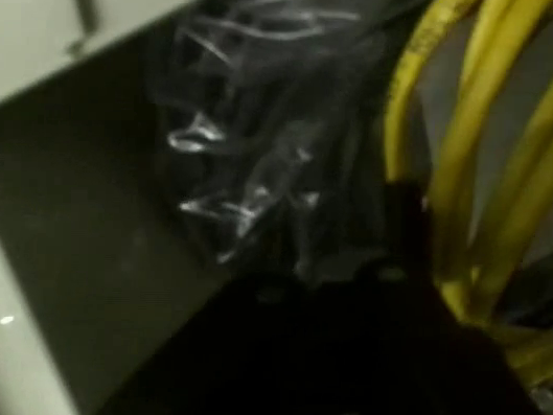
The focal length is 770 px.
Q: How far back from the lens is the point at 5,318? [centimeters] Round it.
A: 14 centimeters from the camera.
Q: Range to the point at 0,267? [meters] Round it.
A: The camera is 0.14 meters from the point at 0,267.
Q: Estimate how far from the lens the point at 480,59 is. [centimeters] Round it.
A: Estimated at 14 centimeters.
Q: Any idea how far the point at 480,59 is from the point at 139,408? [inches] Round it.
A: I get 3 inches.
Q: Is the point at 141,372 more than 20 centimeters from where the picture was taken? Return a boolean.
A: False
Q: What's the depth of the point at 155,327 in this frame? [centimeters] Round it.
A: The depth is 17 centimeters.
